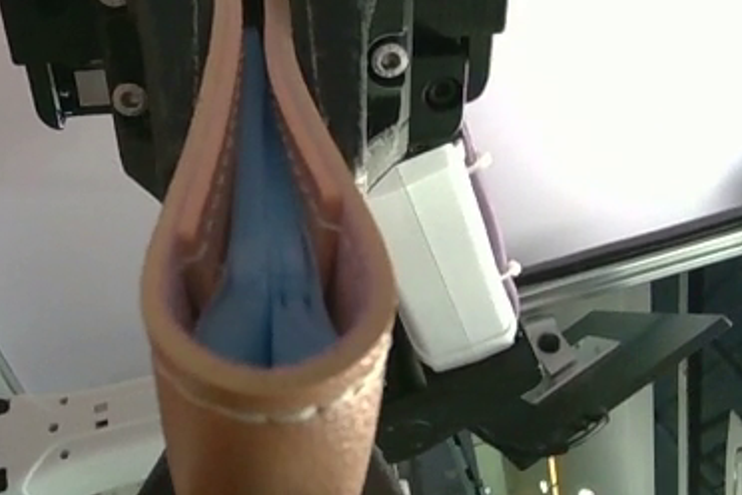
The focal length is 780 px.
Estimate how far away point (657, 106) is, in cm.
76.6
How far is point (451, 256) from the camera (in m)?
0.362
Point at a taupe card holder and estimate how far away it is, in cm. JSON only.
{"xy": [268, 444], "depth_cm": 4.9}
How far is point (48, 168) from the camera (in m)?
0.739
